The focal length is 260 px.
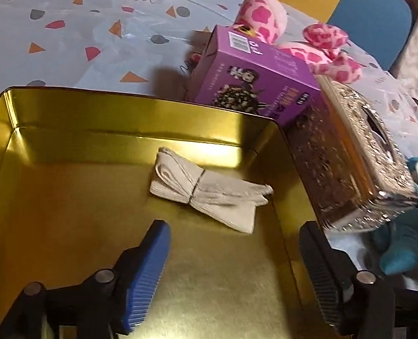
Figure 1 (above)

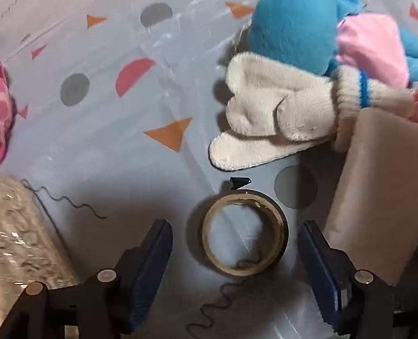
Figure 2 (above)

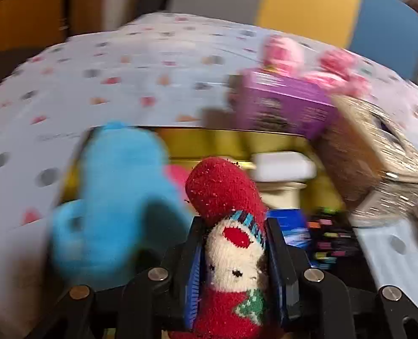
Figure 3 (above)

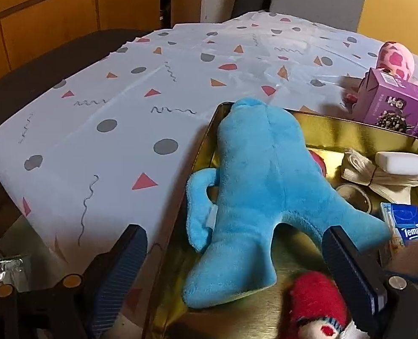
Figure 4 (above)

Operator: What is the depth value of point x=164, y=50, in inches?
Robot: approximately 21.1 in
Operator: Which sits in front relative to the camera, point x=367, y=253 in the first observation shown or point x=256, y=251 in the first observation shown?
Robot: point x=256, y=251 in the first observation shown
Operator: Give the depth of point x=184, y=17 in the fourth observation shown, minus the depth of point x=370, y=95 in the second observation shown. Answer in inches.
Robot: 42.8 in
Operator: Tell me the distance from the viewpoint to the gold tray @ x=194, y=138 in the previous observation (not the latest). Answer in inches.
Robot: approximately 12.2 in
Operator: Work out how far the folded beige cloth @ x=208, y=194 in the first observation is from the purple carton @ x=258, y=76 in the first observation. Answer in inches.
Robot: approximately 4.6 in
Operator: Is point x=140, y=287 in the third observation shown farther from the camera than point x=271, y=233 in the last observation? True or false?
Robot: false
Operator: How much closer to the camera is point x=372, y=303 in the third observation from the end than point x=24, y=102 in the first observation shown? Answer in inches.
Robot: 5.0 in
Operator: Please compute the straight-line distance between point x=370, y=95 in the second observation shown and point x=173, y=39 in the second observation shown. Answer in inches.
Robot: approximately 6.2 in
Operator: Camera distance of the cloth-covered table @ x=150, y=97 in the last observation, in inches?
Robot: approximately 15.7 in
